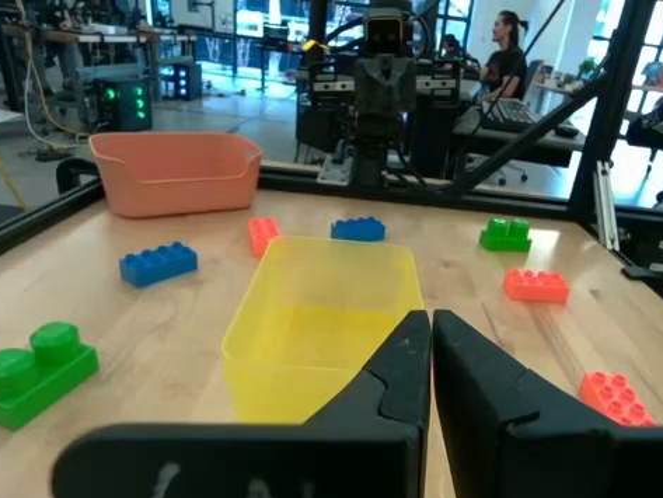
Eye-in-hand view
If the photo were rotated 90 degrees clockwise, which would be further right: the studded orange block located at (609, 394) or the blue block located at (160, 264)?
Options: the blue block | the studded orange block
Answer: the blue block
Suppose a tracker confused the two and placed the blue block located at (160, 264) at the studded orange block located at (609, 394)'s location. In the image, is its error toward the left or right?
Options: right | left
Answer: right
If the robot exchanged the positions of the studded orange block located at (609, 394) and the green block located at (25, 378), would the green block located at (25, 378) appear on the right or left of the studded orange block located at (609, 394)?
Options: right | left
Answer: right
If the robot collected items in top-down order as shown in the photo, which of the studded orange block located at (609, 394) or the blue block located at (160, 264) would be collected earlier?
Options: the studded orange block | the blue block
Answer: the blue block
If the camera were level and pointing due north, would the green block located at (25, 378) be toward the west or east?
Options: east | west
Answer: west
